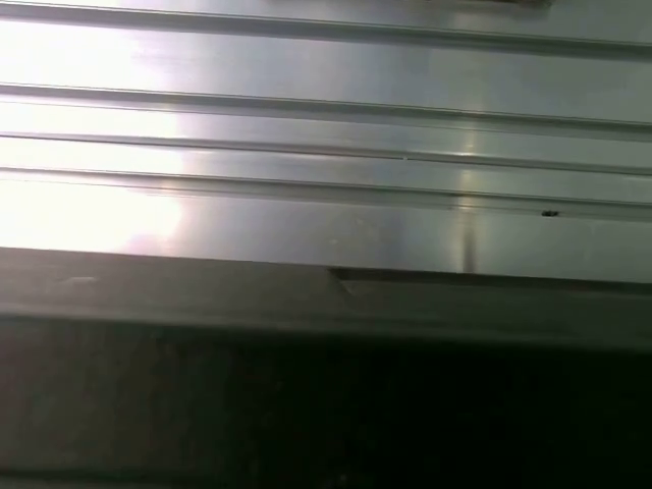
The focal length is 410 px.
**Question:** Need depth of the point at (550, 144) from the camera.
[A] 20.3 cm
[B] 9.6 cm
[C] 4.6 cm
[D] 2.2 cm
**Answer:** A

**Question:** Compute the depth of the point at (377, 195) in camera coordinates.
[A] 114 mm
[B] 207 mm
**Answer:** B

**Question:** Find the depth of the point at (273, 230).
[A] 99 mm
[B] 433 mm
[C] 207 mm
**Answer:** C

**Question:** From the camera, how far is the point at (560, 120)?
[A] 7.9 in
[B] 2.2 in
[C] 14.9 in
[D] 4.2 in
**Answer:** A

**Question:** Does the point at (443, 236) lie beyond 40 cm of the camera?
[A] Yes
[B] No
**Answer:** B

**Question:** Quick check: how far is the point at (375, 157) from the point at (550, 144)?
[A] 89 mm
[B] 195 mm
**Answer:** A

